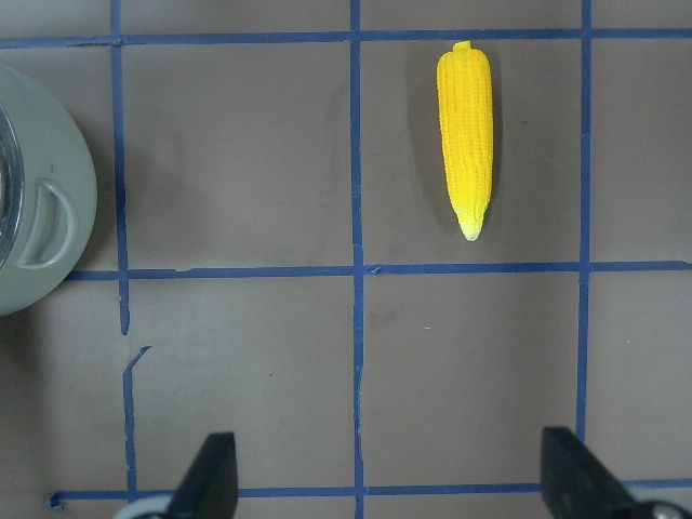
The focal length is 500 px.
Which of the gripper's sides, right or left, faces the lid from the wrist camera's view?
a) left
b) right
a

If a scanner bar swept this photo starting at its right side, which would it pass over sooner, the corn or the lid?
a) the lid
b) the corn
b

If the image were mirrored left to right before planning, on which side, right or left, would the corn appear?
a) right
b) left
b

